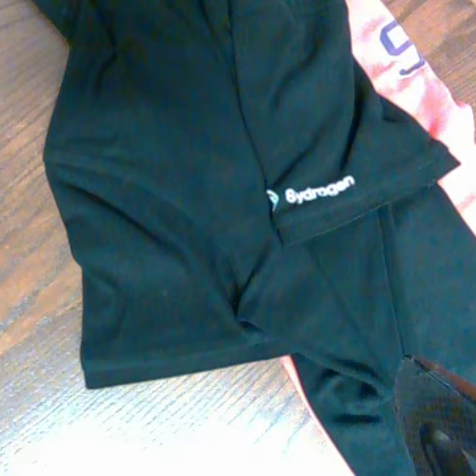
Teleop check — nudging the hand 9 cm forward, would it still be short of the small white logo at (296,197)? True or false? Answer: true
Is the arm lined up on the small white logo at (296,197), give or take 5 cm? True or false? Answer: false
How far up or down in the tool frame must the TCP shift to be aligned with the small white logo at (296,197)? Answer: down: 2.9 cm
